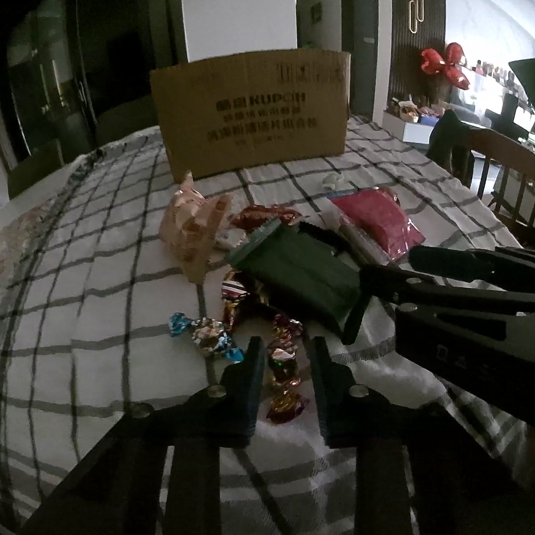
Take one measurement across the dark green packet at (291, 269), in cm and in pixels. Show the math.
True span ~ 8.6 cm
Opposite edges: (245, 241), (363, 314)
Span in the image = sqrt((363 - 245)**2 + (314 - 241)**2) = 139 px
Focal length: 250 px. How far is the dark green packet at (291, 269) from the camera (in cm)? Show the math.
Depth = focal length * true span / span in the image = 250 * 8.6 / 139 = 15.5 cm
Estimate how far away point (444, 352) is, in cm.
6.2
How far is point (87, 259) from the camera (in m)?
0.204
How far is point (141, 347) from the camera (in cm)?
14.4
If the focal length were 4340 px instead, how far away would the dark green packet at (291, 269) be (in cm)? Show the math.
Depth = focal length * true span / span in the image = 4340 * 8.6 / 139 = 268.5 cm
